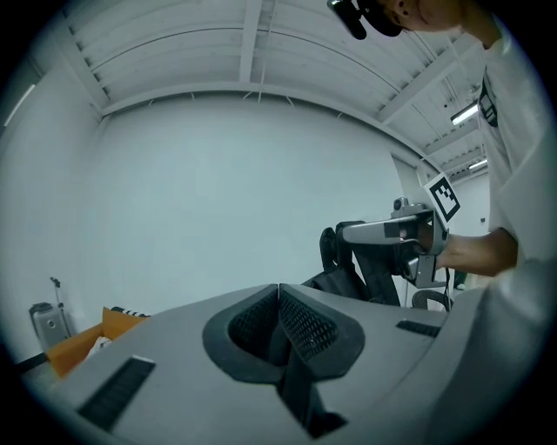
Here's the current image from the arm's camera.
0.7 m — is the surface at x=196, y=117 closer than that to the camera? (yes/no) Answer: no
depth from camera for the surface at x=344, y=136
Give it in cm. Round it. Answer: I'd estimate 148 cm.
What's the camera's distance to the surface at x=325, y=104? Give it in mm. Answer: 1340 mm.
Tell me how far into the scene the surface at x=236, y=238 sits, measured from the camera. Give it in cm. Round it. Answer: Around 96 cm.
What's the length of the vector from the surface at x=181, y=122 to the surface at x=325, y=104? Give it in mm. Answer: 1743 mm
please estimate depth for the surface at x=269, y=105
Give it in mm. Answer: That's 1296 mm.
